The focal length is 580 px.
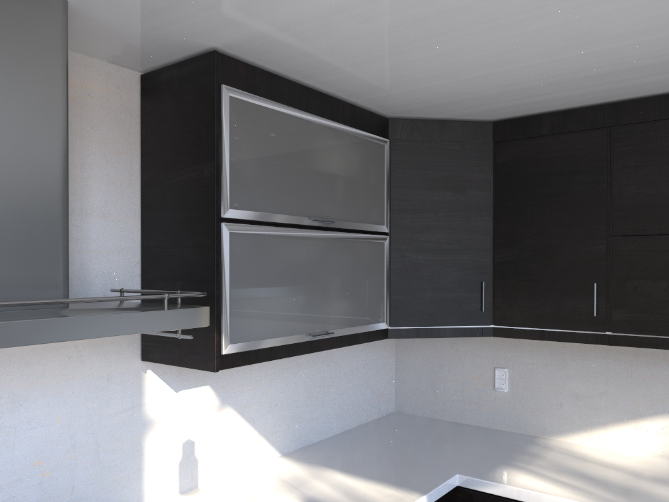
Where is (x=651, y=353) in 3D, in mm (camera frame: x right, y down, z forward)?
(1299, 382, 2373)

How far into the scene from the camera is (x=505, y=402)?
2.74 meters

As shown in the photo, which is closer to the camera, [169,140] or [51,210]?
[51,210]

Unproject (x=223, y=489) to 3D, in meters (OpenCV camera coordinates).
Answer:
(-0.38, 0.80, 2.01)

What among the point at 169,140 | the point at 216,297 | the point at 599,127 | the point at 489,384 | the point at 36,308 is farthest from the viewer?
the point at 489,384

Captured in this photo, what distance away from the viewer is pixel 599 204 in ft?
7.18

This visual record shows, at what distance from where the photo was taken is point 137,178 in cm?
184

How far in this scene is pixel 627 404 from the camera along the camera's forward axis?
2425mm

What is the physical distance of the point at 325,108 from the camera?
6.72 ft

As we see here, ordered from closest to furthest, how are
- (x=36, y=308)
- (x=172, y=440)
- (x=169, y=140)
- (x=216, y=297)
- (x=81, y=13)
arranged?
(x=36, y=308) → (x=81, y=13) → (x=216, y=297) → (x=169, y=140) → (x=172, y=440)

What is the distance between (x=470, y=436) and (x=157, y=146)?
1.85m

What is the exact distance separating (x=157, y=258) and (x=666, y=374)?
2.02 meters

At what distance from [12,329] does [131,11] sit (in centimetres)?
83

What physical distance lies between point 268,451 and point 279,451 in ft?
0.23

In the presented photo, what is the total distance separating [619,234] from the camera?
84.5 inches

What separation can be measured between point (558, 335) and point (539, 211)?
0.50 metres

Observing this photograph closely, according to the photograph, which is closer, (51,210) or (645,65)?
(51,210)

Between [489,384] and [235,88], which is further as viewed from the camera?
[489,384]

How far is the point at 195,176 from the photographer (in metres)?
1.69

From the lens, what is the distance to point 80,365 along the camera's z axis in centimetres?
168

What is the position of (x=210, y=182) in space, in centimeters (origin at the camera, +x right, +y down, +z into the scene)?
(-35, -22, 164)

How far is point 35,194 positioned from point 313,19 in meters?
0.79

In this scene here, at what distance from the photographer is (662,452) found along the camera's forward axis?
2349 mm
